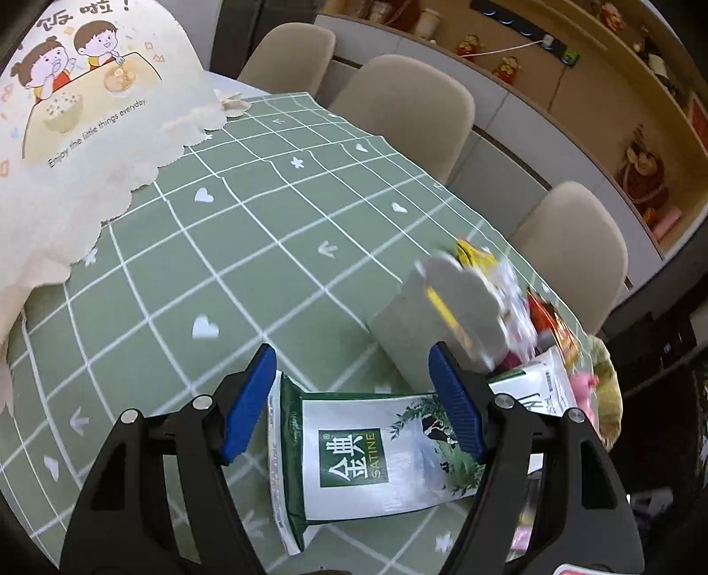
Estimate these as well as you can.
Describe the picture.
A black gripper with blue pads reaches toward a white and green Satine carton on a green checked tablecloth, with snack packets beside it and beige chairs around the table.
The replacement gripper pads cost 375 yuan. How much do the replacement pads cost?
The replacement gripper pads cost 375 yuan.
How far is the point at (x=153, y=190) from where the picture was taken, in centimetres?
16.8 cm
I'd like to know which is nearer the camera: the green-and-white flattened milk carton near (x=376, y=451) or the green checked tablecloth near (x=230, y=247).
the green-and-white flattened milk carton
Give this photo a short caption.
Gripper reaching across a dining table
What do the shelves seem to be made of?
The shelves seem to be made of wood.
